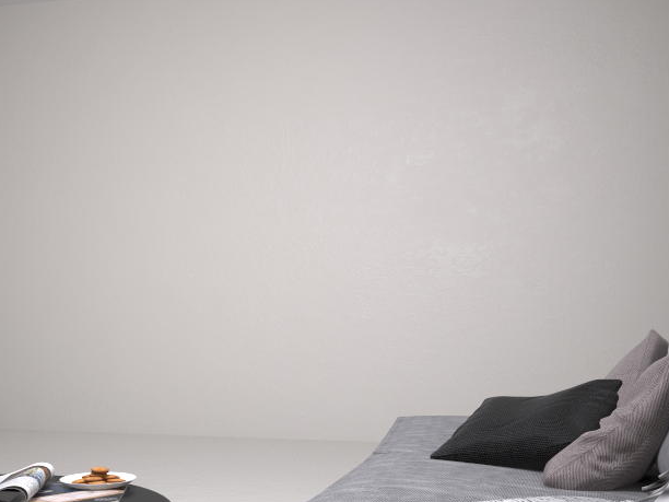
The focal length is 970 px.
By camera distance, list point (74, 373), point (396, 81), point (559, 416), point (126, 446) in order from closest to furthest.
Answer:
point (559, 416) → point (126, 446) → point (396, 81) → point (74, 373)

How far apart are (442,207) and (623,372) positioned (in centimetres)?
391

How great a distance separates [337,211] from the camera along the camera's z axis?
6.63 m

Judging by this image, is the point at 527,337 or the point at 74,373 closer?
the point at 527,337

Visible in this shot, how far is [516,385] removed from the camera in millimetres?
6258

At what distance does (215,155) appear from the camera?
6876 mm

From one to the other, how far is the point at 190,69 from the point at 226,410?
8.04ft

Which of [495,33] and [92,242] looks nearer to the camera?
[495,33]

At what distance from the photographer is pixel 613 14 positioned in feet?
20.6

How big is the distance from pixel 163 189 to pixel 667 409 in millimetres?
5302

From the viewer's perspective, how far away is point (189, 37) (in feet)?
22.9

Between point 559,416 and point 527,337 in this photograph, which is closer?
point 559,416

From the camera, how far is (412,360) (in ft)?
21.1

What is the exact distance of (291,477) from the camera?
5.02 m

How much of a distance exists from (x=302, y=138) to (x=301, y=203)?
457mm

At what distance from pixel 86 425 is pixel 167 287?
1.18 metres

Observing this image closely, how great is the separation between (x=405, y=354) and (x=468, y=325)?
18.3 inches

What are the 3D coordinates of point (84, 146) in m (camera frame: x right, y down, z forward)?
(-1.85, -0.78, 7.14)

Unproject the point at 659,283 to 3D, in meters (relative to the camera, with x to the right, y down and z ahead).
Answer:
(2.03, 0.21, 6.09)

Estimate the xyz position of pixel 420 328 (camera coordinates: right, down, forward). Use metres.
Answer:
(0.57, 0.52, 6.43)

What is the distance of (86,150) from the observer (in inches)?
281

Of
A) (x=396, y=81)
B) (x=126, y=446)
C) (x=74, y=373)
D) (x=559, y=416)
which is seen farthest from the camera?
(x=74, y=373)

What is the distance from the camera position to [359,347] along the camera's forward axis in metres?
6.53
